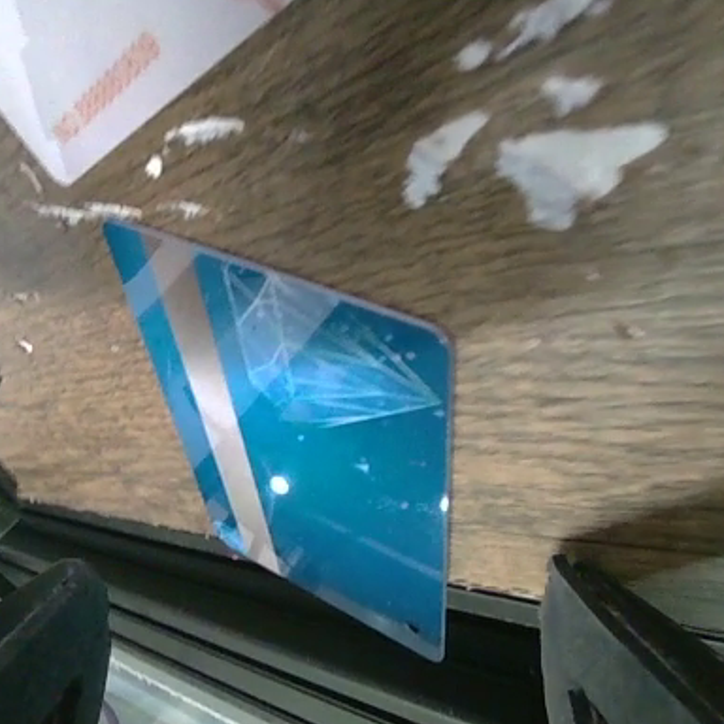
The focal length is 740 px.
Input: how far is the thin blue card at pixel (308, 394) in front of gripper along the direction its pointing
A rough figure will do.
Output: Along the gripper's pointing direction, the thin blue card at pixel (308, 394) lies ahead of the fingertips by 0.02 m.
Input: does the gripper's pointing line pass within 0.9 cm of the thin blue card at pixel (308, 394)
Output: no
